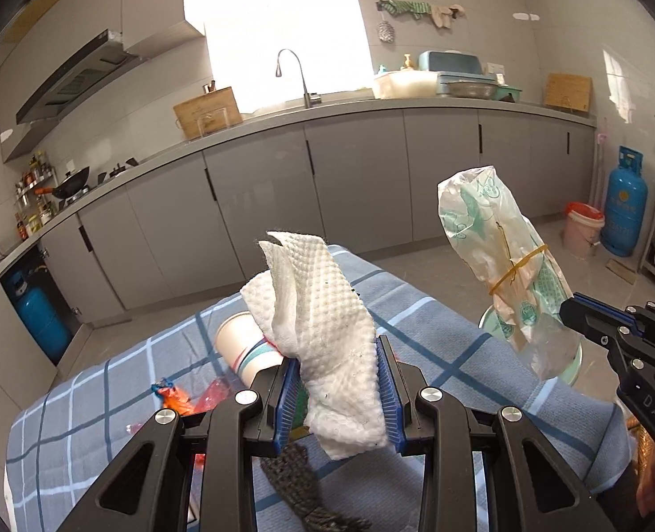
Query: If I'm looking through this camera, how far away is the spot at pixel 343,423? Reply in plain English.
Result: The camera is 9.7 centimeters from the spot at pixel 343,423.
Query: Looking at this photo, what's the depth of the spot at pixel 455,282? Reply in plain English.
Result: 113.8 centimeters or so.
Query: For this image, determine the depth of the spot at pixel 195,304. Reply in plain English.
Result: That's 134.7 centimeters.
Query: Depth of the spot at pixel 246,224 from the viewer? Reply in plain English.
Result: Somewhere near 118.0 centimeters.
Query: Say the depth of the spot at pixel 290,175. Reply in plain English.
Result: The spot at pixel 290,175 sits about 109.6 centimeters away.
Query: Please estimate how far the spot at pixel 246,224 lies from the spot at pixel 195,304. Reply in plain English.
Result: Roughly 54.8 centimeters in a straight line.
